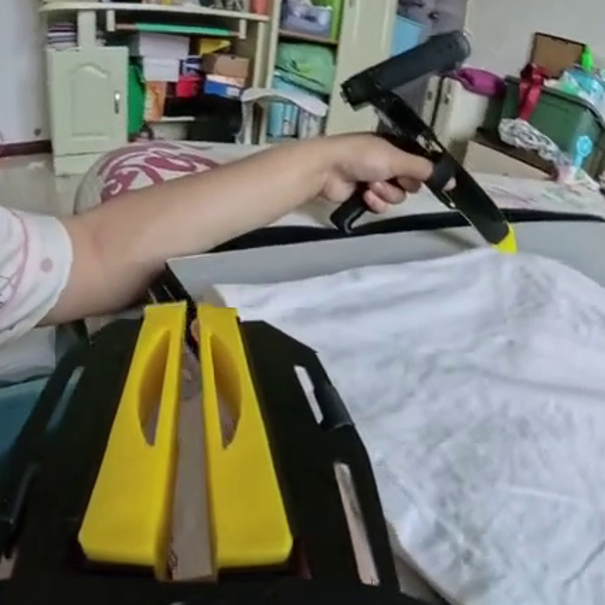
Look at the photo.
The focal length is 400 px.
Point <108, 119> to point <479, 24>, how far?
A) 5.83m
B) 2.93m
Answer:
B
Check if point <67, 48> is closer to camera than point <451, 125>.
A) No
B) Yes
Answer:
B
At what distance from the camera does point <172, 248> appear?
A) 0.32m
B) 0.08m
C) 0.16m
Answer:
A
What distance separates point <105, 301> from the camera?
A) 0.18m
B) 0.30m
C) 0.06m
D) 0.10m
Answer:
B
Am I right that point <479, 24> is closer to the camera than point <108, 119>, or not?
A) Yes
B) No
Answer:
B
